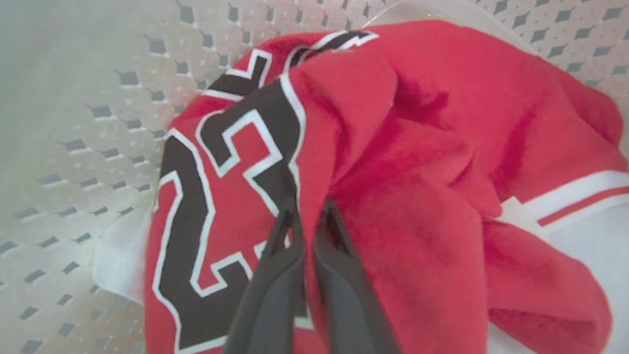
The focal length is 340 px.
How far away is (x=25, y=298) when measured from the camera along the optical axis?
11.8 cm

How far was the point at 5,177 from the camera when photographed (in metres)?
0.084

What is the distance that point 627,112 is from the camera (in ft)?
0.427

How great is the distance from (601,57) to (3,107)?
0.189 meters

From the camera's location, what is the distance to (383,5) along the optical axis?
0.525 feet

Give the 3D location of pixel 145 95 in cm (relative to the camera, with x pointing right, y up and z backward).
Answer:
(-5.5, 2.6, -10.8)

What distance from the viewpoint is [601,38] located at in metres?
0.116

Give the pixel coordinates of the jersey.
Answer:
(398, 148)

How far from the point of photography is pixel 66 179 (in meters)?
0.104

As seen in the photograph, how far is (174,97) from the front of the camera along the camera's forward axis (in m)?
0.120

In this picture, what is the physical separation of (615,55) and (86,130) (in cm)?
18.3

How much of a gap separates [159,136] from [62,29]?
6.3cm

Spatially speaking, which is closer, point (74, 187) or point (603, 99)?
point (74, 187)

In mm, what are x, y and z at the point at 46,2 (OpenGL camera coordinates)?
(-54, 35, -63)

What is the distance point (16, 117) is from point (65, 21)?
0.027 metres

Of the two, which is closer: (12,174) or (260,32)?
(12,174)

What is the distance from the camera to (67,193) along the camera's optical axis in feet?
0.357

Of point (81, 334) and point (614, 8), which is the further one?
point (81, 334)
